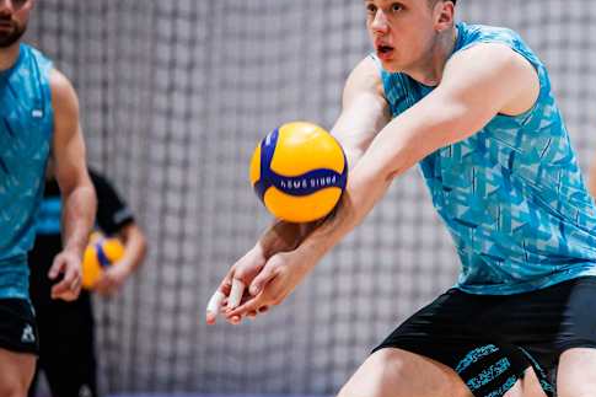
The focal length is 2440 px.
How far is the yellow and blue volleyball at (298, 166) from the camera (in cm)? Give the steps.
Edge pixels: (298, 121), (298, 223)
Physical size ≈ 26.7 cm
Size in the image = 223 − 121 = 102 px
Depth = focal length × physical size / size in the image = 2440 × 26.7 / 102 = 638.7 cm
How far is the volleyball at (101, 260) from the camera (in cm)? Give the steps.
Edge pixels: (110, 236), (86, 289)
Physical size ≈ 32.1 cm
Size in the image = √((110 − 86)² + (289 − 236)²) = 58 px
Depth = focal length × physical size / size in the image = 2440 × 32.1 / 58 = 1350.4 cm
